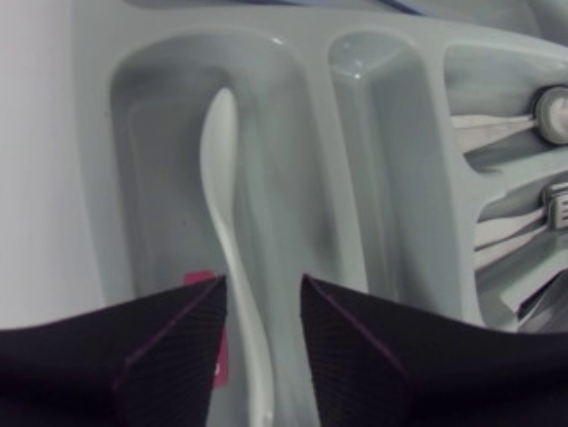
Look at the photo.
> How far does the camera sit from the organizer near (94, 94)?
I'd say 93 millimetres.
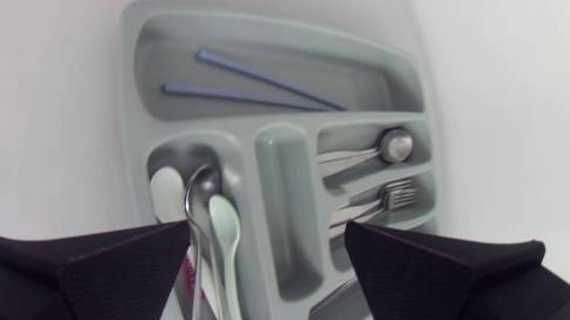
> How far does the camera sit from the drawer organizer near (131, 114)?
I'd say 124 millimetres.
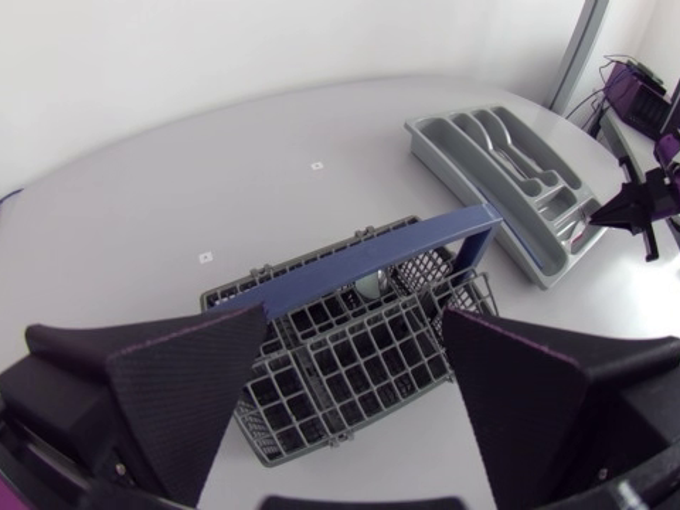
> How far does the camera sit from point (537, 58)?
I'd say 854 millimetres.
